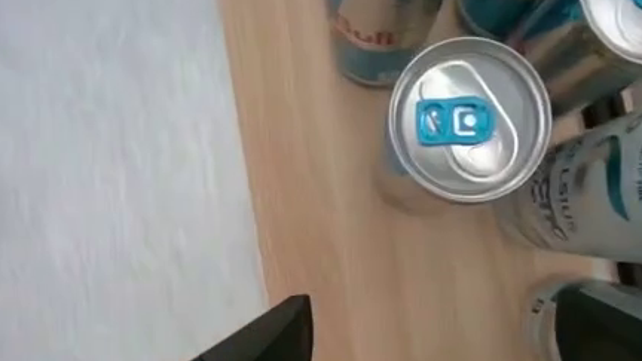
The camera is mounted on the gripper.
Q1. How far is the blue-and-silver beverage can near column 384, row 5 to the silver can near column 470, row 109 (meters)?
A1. approx 0.061 m

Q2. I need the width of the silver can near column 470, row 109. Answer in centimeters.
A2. Around 5.3 cm, I'd say.

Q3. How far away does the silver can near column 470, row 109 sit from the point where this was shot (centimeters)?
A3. It's roughly 15.2 cm from the lens.

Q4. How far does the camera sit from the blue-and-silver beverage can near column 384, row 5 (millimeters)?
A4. Roughly 180 mm.

